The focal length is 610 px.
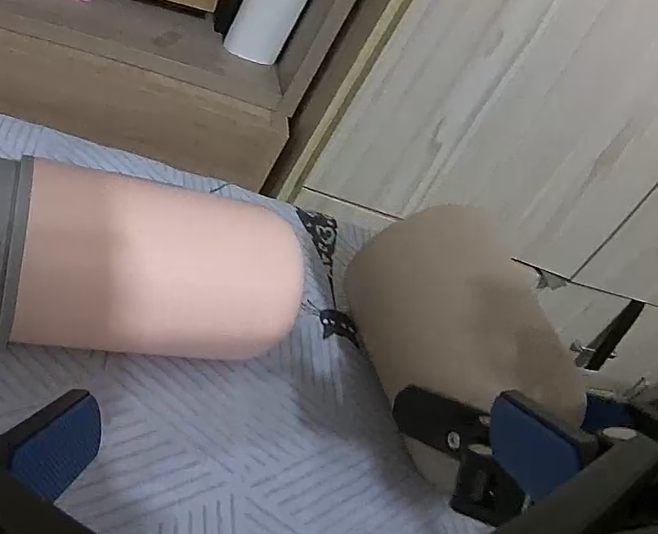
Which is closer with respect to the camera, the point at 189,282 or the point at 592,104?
the point at 189,282

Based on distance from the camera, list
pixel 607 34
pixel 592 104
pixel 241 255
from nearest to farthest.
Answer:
pixel 241 255 → pixel 607 34 → pixel 592 104

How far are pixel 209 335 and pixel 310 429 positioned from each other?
0.194ft

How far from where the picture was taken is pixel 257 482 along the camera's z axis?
0.209m

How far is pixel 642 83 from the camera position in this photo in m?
0.536

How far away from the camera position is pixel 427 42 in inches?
19.23

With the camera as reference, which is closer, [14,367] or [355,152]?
[14,367]

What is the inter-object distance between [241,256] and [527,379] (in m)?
0.118

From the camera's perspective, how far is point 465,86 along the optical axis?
1.720ft

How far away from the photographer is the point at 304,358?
0.260 m

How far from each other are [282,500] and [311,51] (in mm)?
457

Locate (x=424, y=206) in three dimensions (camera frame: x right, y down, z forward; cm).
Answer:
(9.9, -6.2, 62.1)

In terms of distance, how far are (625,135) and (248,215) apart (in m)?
0.518

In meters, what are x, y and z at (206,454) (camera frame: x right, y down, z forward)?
(-0.043, 0.067, 0.207)

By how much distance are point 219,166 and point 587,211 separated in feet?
1.354

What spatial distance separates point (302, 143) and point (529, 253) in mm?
304

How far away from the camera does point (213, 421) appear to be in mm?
218

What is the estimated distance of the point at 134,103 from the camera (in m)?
0.529

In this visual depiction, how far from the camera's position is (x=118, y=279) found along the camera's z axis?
0.180 metres

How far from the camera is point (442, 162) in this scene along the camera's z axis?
22.99 inches

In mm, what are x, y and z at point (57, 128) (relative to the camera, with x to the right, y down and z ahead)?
(-258, -133, 532)

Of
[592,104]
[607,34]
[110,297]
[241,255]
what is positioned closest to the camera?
[110,297]

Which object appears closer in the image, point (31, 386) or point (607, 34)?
point (31, 386)
